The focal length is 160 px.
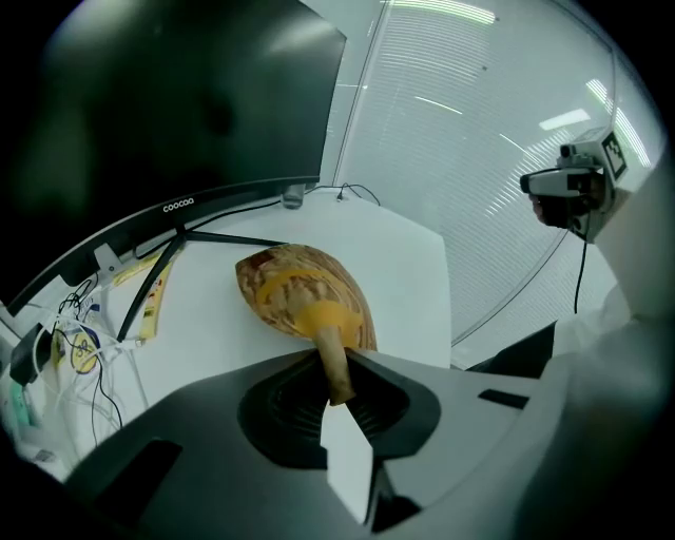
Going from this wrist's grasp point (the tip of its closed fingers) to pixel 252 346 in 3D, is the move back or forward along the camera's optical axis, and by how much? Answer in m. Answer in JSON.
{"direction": "forward", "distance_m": 0.055}

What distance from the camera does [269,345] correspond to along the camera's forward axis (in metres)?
0.172

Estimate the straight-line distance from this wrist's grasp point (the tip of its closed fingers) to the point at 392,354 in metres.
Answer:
0.126

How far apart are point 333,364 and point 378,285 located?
21.7cm

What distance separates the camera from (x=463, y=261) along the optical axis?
2.271 ft

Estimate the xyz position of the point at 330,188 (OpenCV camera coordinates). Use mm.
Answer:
(-32, -420, 756)

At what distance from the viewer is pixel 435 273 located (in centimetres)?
38.3

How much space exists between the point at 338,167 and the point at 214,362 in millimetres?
907

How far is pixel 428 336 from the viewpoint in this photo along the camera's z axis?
0.231 metres

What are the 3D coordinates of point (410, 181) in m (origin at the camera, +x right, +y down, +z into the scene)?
(0.348, -0.420, 0.656)

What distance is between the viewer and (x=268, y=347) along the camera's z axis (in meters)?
0.170

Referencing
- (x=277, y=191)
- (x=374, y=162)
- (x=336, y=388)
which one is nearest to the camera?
(x=336, y=388)

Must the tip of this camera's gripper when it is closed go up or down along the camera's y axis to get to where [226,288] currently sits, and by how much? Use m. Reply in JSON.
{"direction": "up", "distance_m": 0.027}

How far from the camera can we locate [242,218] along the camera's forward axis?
0.365 m

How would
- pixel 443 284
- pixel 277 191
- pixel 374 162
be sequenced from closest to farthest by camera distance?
pixel 443 284 → pixel 277 191 → pixel 374 162

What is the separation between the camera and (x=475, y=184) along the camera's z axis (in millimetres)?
514

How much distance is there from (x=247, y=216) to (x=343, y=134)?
2.113ft

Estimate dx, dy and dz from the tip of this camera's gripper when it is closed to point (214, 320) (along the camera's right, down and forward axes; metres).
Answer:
(-0.167, 0.011, 0.063)

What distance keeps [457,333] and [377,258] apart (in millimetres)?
995

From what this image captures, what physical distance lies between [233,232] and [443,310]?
0.479 m

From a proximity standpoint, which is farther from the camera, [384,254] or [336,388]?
[384,254]

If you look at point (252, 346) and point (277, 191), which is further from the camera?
point (277, 191)

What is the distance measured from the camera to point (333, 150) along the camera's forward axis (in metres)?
0.658

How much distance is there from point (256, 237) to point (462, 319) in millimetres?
1146

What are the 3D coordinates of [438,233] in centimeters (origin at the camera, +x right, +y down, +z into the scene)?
(50.3, -18.5, 70.4)

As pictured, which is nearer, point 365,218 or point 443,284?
point 443,284

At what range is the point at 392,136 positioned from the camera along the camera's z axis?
0.587 meters
